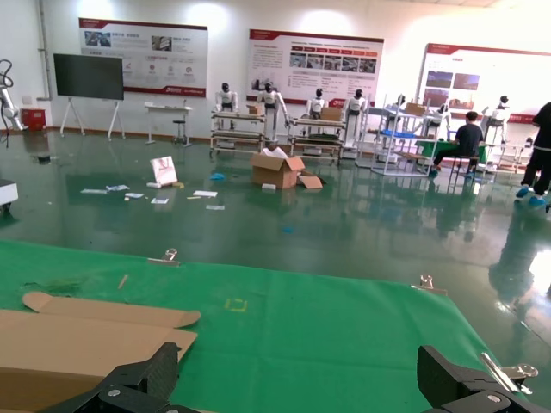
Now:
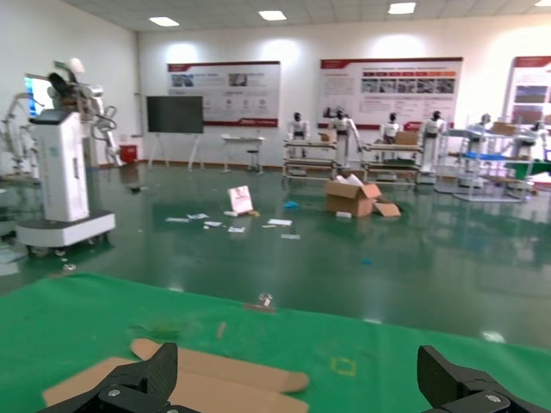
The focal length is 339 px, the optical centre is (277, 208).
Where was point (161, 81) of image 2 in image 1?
[72, 37]
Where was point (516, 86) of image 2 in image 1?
[428, 71]
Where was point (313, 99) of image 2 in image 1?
[242, 70]
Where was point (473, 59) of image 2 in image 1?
[391, 42]
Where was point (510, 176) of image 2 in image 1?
[419, 153]
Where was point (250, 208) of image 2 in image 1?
[174, 180]
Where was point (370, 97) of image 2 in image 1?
[298, 72]
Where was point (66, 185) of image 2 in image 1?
out of view
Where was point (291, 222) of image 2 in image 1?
[216, 193]
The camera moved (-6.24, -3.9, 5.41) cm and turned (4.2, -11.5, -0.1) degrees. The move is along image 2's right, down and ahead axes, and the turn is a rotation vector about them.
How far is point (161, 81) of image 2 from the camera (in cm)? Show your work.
Same point in image 1: (72, 37)
Lens distortion: small
With the camera's turn undone = (72, 37) rotated by (-4.2, 11.5, 0.1) degrees = (161, 80)
Shift in y = 80 - 81 = -1 px, too small to triangulate
Depth by eye ≈ 738.8 cm
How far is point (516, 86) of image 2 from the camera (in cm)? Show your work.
Same point in image 1: (428, 71)
Lens distortion: small
With the camera's turn undone = (428, 71) rotated by (-4.2, 11.5, 0.1) degrees = (513, 85)
Shift in x = 513 - 516 = -3 px, too small to triangulate
Depth by eye ≈ 598.7 cm
